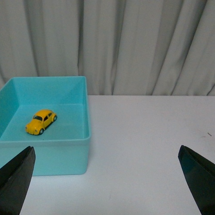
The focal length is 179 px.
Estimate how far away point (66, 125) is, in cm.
53.0
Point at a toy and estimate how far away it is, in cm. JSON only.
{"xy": [41, 121], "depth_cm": 47.5}
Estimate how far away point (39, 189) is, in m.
0.358
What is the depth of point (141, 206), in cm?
33.4
